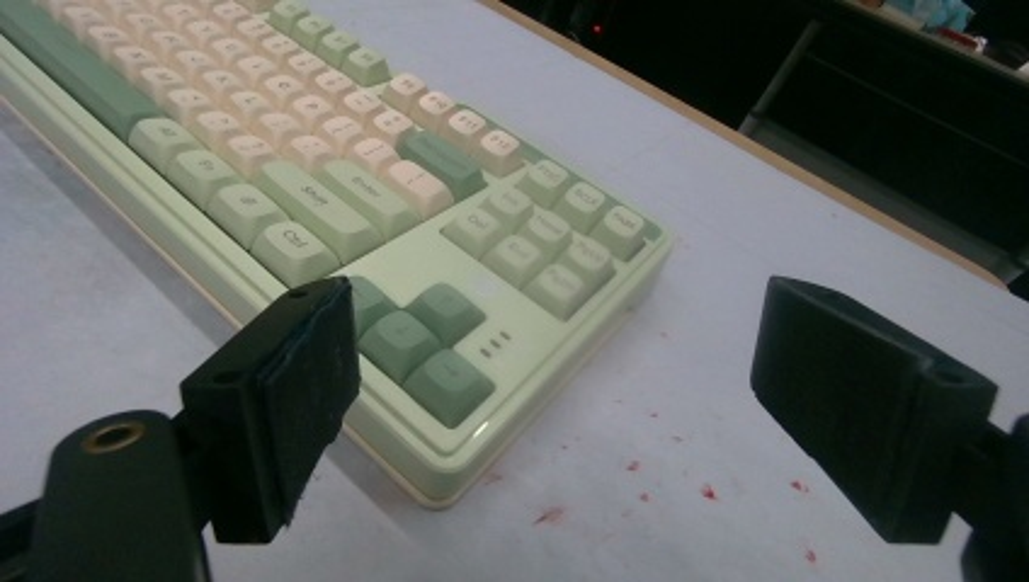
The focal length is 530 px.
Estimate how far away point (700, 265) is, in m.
0.279
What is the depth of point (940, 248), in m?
0.445
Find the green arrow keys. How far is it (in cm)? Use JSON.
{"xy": [418, 338], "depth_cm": 15.0}
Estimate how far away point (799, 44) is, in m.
1.384
